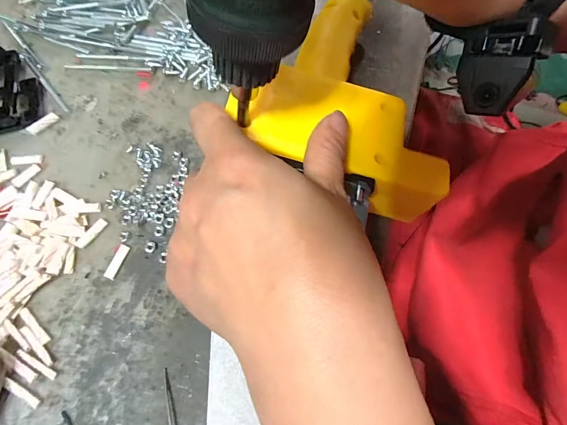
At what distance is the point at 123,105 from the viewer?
260 mm

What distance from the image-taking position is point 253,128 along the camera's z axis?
0.18m

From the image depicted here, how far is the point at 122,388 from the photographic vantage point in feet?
0.63

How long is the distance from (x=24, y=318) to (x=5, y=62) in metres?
0.20

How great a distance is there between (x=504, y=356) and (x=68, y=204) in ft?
1.09

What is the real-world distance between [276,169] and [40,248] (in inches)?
6.84

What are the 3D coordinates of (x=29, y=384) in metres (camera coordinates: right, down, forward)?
(-0.143, 0.097, 0.194)

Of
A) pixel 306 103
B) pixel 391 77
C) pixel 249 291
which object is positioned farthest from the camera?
pixel 391 77

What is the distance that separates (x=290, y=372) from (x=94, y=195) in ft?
0.65

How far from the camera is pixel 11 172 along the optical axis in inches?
9.47

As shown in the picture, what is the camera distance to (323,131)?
0.552ft

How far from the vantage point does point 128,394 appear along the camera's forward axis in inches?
7.54

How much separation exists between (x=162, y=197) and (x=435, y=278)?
23.8 centimetres

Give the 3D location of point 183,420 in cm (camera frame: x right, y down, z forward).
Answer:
(-5.5, 11.3, 18.8)

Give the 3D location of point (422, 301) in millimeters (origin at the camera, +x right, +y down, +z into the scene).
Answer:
(126, 80, 311)

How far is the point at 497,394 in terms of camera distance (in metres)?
0.26

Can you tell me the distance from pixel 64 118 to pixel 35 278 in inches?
4.77

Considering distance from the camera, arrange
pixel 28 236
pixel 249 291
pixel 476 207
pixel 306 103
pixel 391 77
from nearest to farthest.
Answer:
pixel 249 291 < pixel 306 103 < pixel 28 236 < pixel 391 77 < pixel 476 207

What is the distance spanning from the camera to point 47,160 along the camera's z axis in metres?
0.25

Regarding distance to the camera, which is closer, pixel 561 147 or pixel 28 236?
pixel 28 236

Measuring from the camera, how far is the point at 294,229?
0.12 metres

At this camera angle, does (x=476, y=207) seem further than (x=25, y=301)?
Yes

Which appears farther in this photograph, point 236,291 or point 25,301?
point 25,301
